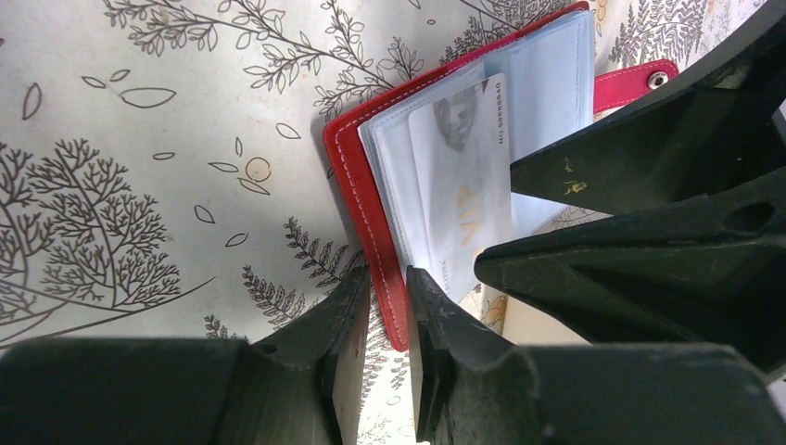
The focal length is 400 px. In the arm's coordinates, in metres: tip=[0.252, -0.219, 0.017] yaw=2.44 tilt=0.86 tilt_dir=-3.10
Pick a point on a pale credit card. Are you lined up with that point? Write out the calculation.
Pale credit card: at (457, 125)
Where the gripper would land, going straight down: (386, 275)
Offset right in the image ≈ 0.032 m
Offset up in the image ≈ 0.053 m
Image right, in the arm's axes = (cos(yaw), sin(yaw)) = (cos(2.44), sin(2.44)) = (-0.764, 0.645)
Image up, in the arm's axes = (-sin(yaw), cos(yaw)) = (-0.645, -0.764)
Move = offset right × image right + offset up × image up = 0.032 × (-0.764, 0.645) + 0.053 × (-0.645, -0.764) = (-0.059, -0.020) m
New position = tip + move = (0.252, -0.219) + (-0.059, -0.020) = (0.193, -0.239) m
Length of the move = √((-0.059)² + (-0.020)²) = 0.062 m
Lined up (within 0.02 m)? 0.062 ≥ 0.02, so no
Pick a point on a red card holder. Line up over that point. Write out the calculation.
Red card holder: at (623, 83)
Where the gripper would land, going straight down: (386, 275)
Offset right in the image ≈ 0.160 m
Offset up in the image ≈ 0.070 m
Image right, in the arm's axes = (cos(yaw), sin(yaw)) = (cos(2.44), sin(2.44)) = (-0.764, 0.645)
Image up, in the arm's axes = (-sin(yaw), cos(yaw)) = (-0.645, -0.764)
Move = offset right × image right + offset up × image up = 0.160 × (-0.764, 0.645) + 0.070 × (-0.645, -0.764) = (-0.167, 0.050) m
New position = tip + move = (0.252, -0.219) + (-0.167, 0.050) = (0.085, -0.169) m
Length of the move = √((-0.167)² + 0.050²) = 0.174 m
Lined up already (within 0.02 m)? 0.174 ≥ 0.02, so no
